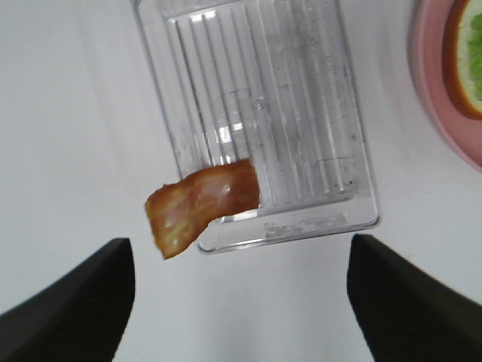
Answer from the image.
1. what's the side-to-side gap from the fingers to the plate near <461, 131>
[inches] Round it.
Right 7 in
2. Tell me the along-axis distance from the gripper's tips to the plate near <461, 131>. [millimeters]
164 mm
